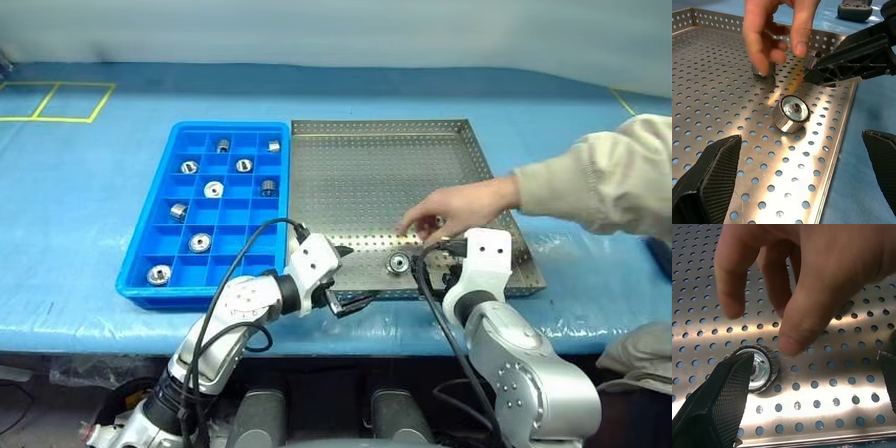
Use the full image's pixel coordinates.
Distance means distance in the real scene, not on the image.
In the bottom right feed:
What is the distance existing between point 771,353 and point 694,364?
0.081 m

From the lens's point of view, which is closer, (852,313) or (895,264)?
(895,264)

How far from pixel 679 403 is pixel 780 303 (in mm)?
126

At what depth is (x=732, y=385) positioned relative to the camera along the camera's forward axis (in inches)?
2.93

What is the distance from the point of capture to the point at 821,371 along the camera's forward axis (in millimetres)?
163

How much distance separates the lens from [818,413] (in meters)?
0.148

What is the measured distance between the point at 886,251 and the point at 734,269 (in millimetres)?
75

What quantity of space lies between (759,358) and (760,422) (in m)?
0.053

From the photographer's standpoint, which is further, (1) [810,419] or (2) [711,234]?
(2) [711,234]

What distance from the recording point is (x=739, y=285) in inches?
4.45

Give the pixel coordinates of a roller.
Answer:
(756, 368)

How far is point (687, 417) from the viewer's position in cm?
5.7

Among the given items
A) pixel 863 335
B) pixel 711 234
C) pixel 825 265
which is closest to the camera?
pixel 825 265

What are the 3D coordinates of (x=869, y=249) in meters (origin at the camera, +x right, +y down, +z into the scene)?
(0.028, -0.028, 0.058)

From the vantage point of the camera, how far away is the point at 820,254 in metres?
0.062

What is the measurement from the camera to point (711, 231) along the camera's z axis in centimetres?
28.5

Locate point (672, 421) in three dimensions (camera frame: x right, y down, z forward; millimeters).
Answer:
(-33, 26, 57)

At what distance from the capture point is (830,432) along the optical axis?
141 millimetres
